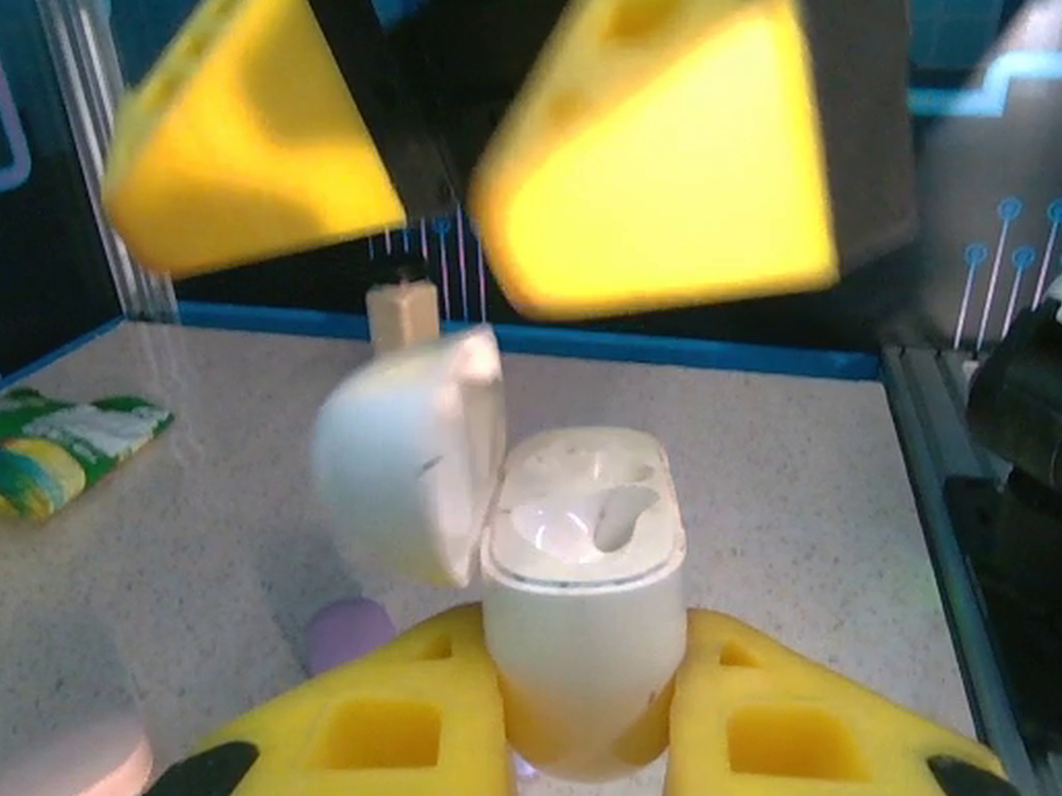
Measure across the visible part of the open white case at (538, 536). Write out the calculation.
Physical size ≈ 4.2 cm
Endpoints: (387, 356), (665, 687)
Size in the image = sqrt((665 - 387)^2 + (687 - 356)^2) = 432 px
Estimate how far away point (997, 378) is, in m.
0.37
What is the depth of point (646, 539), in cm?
7.2
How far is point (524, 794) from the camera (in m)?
0.32
